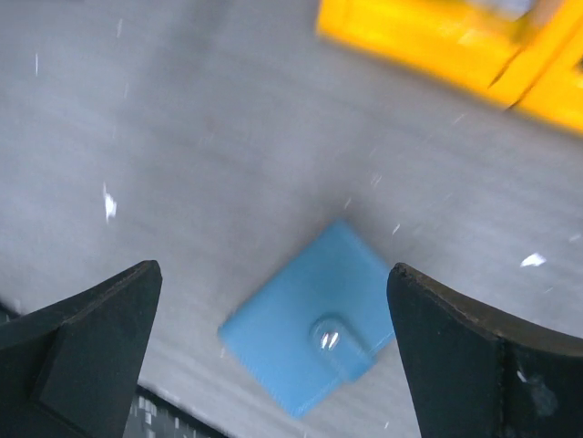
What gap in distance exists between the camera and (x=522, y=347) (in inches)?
2.76

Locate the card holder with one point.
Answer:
(311,319)

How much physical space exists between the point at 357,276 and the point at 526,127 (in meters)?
0.137

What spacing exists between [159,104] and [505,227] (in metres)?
0.239

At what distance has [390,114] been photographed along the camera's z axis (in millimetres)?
253

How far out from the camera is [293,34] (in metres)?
0.261

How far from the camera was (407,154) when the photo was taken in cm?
25.1

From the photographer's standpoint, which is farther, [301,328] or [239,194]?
[239,194]

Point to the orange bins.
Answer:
[480, 55]

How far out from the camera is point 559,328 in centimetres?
23.8

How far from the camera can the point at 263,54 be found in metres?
0.263

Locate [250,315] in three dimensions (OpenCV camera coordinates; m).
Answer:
(-0.025, 0.059, 0.242)

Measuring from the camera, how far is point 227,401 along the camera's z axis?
0.857 feet

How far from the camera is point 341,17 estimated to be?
220 mm

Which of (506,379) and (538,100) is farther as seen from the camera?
(538,100)

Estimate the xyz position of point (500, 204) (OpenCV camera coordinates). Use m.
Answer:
(0.128, -0.009, 0.244)

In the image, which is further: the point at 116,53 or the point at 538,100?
the point at 116,53

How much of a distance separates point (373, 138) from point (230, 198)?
10.1cm

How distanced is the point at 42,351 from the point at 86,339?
0.017 meters
